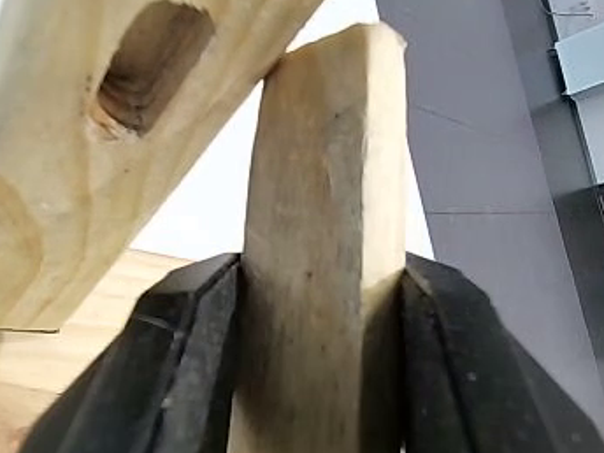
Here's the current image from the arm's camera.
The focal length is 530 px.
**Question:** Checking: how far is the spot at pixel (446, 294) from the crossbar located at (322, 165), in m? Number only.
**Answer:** 0.028

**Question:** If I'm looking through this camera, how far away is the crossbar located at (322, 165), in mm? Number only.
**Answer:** 86

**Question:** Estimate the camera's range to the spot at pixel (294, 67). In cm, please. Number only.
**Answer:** 9.4

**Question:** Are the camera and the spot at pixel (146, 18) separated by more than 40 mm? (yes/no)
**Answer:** yes

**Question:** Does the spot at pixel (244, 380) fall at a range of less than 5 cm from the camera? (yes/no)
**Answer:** no

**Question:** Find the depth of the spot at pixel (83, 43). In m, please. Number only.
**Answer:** 0.073

